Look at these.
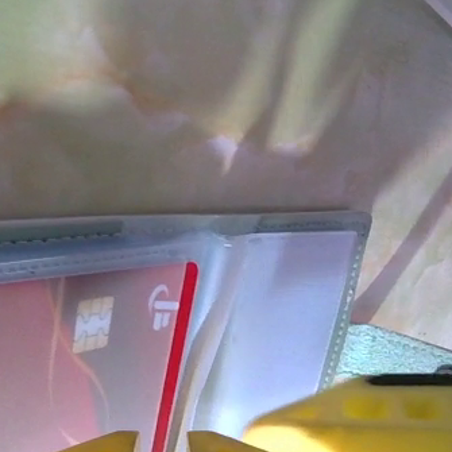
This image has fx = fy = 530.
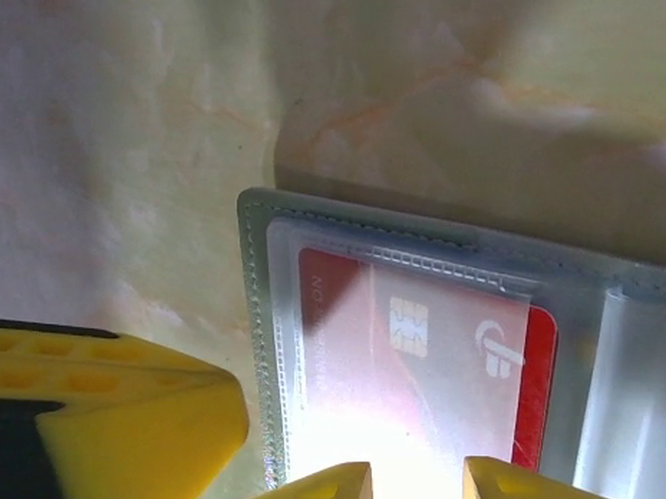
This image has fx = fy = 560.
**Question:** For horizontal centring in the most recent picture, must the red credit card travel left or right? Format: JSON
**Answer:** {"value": "left"}

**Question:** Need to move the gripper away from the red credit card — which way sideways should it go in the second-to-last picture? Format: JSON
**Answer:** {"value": "right"}

